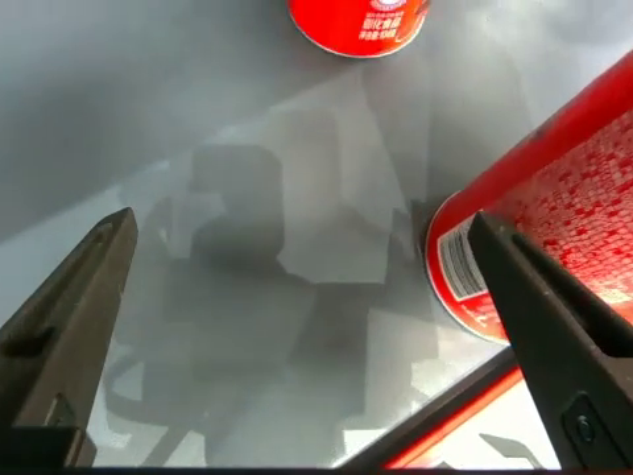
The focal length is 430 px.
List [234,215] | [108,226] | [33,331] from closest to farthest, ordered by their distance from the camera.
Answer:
[33,331] → [108,226] → [234,215]

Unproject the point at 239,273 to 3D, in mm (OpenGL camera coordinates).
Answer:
(-32, -15, -172)

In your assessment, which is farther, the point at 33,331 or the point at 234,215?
the point at 234,215

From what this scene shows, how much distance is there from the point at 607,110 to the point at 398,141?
10.6cm

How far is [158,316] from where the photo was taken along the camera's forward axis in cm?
16.3

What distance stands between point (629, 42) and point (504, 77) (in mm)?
70

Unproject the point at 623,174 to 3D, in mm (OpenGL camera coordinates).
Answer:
(62, 13, -94)

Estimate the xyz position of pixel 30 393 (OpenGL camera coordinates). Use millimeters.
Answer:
(-47, -26, -66)

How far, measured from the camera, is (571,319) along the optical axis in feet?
0.29

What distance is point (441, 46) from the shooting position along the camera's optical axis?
8.56 inches

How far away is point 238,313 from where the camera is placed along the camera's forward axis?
0.547 feet

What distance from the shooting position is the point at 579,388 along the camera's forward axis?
84 millimetres

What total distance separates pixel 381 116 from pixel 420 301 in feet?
0.28

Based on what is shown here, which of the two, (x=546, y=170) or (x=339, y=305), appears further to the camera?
(x=339, y=305)

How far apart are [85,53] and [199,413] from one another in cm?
17.2

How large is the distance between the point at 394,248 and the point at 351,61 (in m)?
0.09

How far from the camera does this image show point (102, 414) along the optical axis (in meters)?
0.15

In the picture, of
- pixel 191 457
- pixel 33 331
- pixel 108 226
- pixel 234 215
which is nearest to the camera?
pixel 33 331

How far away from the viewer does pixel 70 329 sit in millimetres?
80

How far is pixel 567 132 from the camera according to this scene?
107 millimetres

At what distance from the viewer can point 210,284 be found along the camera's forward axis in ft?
0.55

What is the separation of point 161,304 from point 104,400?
4.0cm
